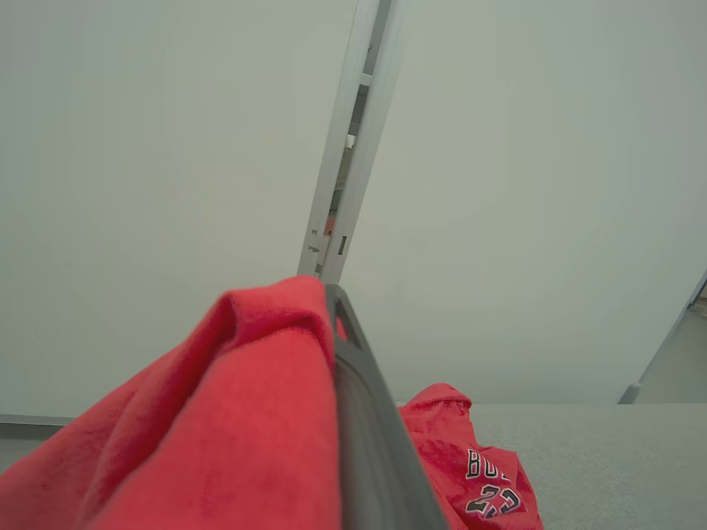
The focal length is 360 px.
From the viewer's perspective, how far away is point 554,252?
2.570 feet

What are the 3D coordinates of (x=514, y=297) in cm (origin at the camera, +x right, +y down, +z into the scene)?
(33.1, 6.7, 79.0)

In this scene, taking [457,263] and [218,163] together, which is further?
[457,263]

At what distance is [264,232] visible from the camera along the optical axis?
1.957ft

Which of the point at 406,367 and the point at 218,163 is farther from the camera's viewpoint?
the point at 406,367

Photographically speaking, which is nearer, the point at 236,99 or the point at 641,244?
the point at 236,99

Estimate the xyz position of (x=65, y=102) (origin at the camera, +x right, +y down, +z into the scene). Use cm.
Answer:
(-39.6, -22.6, 44.2)

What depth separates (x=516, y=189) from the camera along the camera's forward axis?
70.9 centimetres

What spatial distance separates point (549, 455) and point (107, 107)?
0.737 meters

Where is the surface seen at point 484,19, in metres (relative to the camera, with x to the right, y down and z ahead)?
(0.209, -0.391, 0.588)

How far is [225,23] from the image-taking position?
478mm

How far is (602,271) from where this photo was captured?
836 mm

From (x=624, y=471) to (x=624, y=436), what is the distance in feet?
0.302

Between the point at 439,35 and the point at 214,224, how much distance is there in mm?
465

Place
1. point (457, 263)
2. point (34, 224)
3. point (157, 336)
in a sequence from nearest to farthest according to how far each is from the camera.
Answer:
point (34, 224) < point (157, 336) < point (457, 263)

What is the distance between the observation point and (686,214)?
2.824 ft

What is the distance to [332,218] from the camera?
636 mm

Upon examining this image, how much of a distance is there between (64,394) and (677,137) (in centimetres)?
128.0

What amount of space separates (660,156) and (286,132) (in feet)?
2.500

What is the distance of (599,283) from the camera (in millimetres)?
845

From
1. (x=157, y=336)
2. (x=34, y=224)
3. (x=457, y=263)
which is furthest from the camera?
(x=457, y=263)

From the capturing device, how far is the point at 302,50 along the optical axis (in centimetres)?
52.4

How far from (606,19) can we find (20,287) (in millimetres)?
1069
